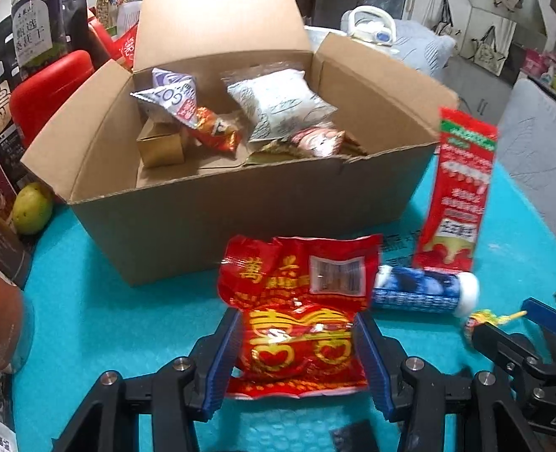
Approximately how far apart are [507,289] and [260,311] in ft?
0.73

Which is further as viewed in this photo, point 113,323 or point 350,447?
point 113,323

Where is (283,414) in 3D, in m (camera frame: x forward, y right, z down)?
(0.112, 0.001, 0.102)

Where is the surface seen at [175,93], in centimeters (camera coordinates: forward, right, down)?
(19.1, -9.0, -11.7)

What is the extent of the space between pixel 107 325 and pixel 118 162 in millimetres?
127

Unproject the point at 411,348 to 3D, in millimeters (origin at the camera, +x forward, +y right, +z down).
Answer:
(135, 85, 77)

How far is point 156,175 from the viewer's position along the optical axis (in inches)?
9.16

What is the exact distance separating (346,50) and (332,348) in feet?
0.94

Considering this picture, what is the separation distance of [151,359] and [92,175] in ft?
0.39

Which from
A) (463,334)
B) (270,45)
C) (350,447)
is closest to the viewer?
(350,447)

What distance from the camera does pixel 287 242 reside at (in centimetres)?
13.2

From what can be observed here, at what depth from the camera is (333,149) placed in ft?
0.64

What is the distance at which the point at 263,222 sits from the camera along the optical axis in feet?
0.48

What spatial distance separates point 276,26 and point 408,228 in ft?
0.99

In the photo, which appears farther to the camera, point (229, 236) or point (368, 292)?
point (229, 236)

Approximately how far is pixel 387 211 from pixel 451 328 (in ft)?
0.34

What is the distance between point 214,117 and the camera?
236mm

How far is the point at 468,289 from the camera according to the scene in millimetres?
131

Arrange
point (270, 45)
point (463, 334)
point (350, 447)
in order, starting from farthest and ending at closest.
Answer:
1. point (270, 45)
2. point (463, 334)
3. point (350, 447)

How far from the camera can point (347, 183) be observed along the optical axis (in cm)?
13.9

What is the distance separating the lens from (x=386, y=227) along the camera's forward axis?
20.5 cm

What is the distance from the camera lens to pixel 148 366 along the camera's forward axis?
0.412ft

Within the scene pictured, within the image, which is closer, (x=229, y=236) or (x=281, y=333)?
(x=281, y=333)
